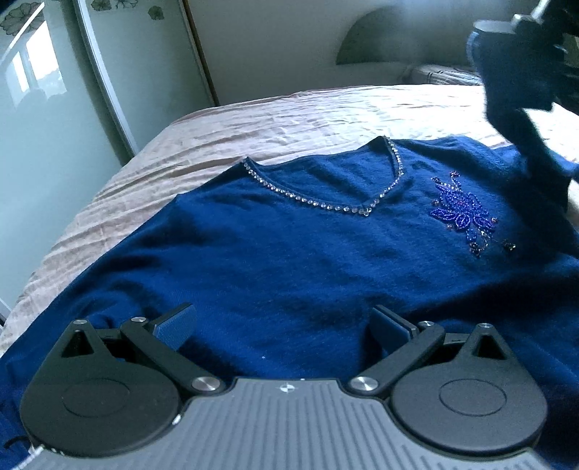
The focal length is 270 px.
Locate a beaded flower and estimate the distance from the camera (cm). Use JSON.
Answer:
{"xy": [463, 213], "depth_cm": 19.4}

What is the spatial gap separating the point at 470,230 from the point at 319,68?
4.548ft

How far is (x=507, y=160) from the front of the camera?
228mm

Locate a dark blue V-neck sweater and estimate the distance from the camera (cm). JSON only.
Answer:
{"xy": [290, 246], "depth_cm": 20.8}

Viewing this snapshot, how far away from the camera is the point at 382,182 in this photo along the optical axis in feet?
0.822

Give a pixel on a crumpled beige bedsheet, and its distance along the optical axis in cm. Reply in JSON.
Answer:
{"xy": [290, 116], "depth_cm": 42.2}

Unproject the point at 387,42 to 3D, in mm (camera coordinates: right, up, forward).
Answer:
(525, 1035, 1023)

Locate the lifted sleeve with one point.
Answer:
(514, 83)

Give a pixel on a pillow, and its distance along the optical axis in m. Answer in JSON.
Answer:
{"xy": [442, 74], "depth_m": 0.782}

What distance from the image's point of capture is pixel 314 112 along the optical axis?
1.371 feet

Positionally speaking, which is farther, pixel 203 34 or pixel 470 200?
pixel 203 34

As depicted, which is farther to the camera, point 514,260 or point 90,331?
point 514,260

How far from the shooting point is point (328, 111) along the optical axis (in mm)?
408

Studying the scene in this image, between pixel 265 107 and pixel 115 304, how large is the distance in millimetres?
468

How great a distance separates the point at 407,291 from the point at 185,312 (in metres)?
0.131

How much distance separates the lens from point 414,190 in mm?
230

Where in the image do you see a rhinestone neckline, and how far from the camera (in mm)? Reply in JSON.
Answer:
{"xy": [326, 204], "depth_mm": 238}

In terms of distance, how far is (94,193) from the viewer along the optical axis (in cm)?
69.8

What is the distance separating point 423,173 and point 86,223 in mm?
407

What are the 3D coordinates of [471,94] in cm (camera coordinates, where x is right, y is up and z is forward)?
(41.6, 33.3, 42.6)

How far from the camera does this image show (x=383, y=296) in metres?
0.157

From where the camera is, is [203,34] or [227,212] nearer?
[227,212]

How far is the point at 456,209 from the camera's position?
19.9 centimetres
